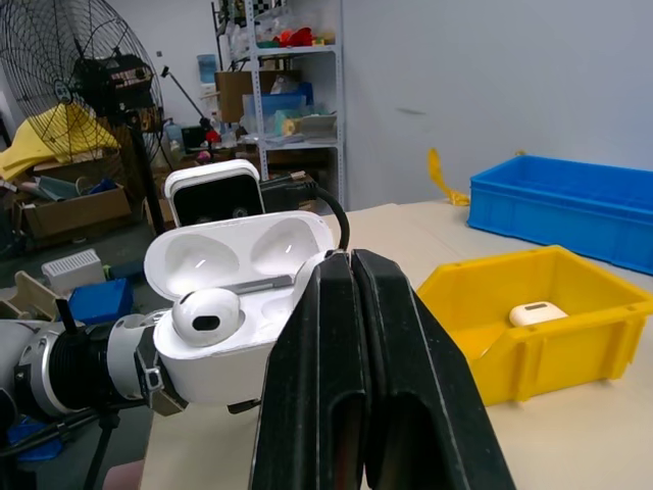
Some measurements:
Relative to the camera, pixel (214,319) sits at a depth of 5.4 in.
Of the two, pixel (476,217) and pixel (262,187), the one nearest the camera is pixel (262,187).
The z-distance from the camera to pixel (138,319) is 10.7 in.
